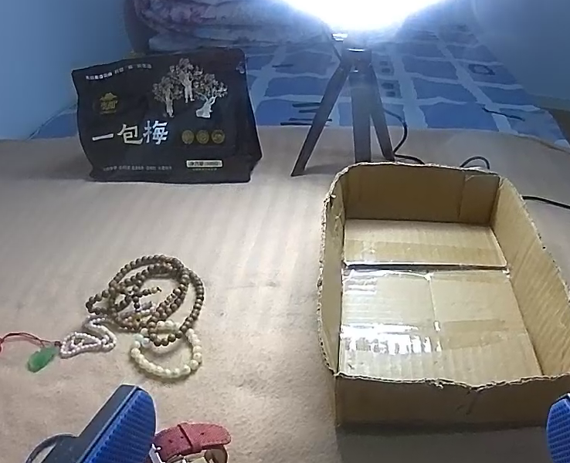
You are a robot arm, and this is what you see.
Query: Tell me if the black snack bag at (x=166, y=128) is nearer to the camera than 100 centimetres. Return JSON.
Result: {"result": true}
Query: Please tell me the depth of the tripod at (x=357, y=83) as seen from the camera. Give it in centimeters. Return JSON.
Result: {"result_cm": 49.0}
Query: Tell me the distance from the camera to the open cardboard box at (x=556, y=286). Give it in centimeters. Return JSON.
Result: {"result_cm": 31.4}
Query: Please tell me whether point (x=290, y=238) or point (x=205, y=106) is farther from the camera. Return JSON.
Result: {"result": "point (x=205, y=106)"}
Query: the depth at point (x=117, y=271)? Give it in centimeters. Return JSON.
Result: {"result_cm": 45.6}
